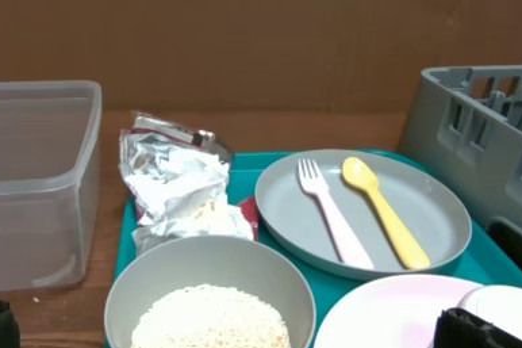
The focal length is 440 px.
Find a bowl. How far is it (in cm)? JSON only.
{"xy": [215, 260], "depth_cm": 30.3}
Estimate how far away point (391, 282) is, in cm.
30.3
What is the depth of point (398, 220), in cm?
38.5
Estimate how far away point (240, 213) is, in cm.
35.8
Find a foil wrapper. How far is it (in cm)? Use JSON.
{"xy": [176, 160], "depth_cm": 38.7}
